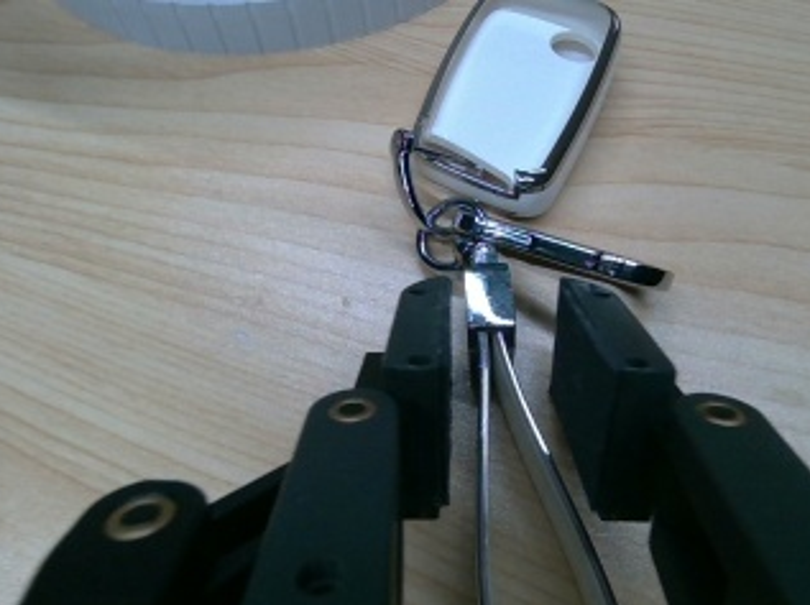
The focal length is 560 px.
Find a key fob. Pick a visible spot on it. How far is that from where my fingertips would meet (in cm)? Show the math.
Where the fingertips would meet: at (502, 338), depth ≈ 11.2 cm
Key fob: at (517, 90), depth ≈ 13.4 cm
Ahead = object depth − fingertip depth = 13.4 − 11.2 = 2.2 cm
Right of the fingertips ≈ 0.5 cm
Down from the fingertips ≈ -5.9 cm
Total distance = √(ahead² + right² + down²) = √(2.2² + 0.5² + (-5.9)²) = 6.3 cm
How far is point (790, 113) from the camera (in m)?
0.15
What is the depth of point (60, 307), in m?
0.12
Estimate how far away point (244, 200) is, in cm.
13.3
